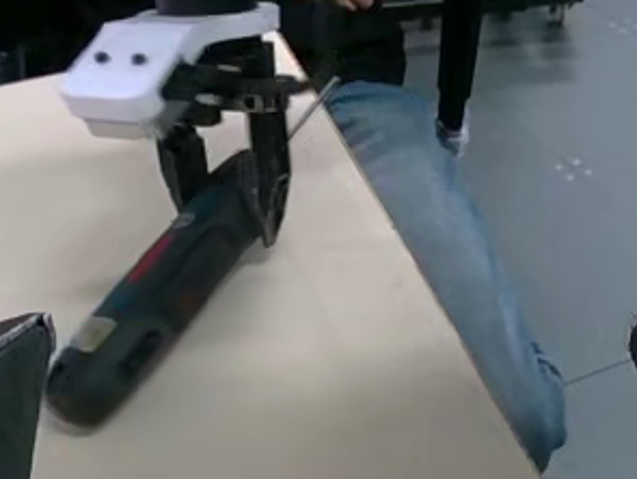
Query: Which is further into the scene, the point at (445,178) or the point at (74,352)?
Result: The point at (445,178).
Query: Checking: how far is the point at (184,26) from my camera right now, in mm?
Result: Approximately 370 millimeters.
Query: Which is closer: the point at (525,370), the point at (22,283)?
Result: The point at (22,283).
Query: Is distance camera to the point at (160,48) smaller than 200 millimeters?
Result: Nope.
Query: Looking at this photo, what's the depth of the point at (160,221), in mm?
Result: Approximately 465 millimeters.
